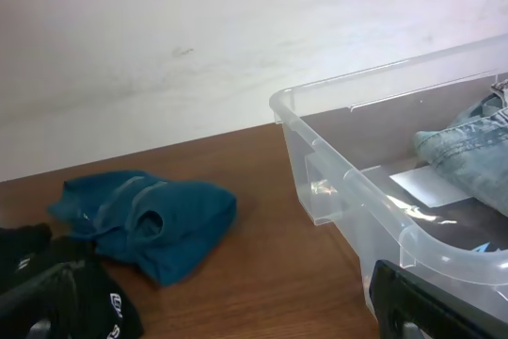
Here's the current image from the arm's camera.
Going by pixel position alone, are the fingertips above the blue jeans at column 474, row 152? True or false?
False.
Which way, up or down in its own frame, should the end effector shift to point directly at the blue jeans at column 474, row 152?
down
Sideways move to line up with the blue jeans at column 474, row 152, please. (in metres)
right by 0.259
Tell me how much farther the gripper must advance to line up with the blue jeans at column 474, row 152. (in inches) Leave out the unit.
8.7
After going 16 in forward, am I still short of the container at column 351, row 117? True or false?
False.
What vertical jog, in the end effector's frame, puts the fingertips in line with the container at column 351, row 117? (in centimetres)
down by 3.2
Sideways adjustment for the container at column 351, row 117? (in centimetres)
right by 15.1
